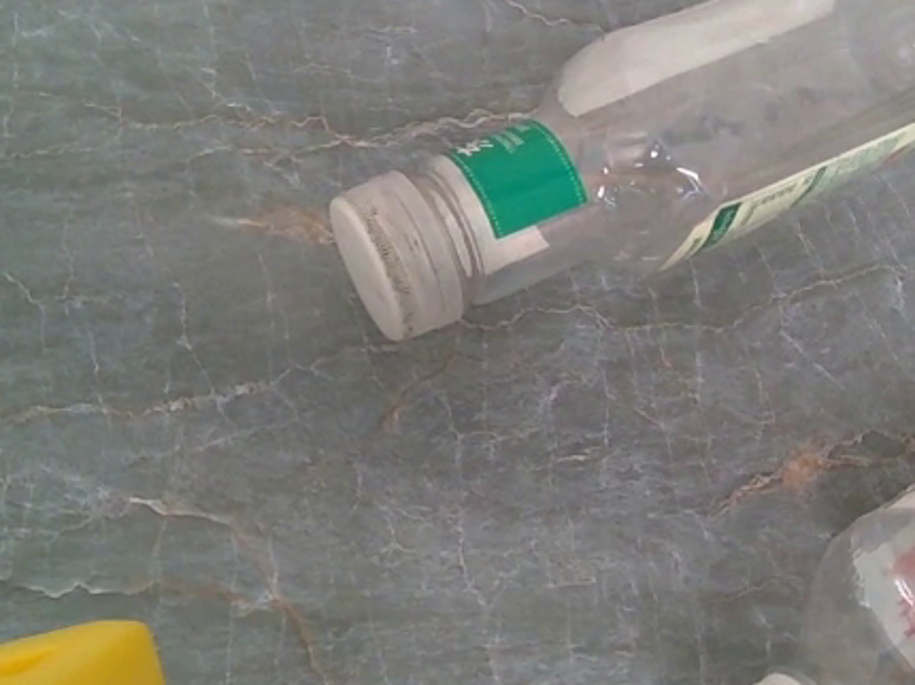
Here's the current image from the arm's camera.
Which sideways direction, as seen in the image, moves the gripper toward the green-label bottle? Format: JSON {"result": "right"}
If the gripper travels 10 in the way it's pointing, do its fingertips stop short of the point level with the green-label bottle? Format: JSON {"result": false}
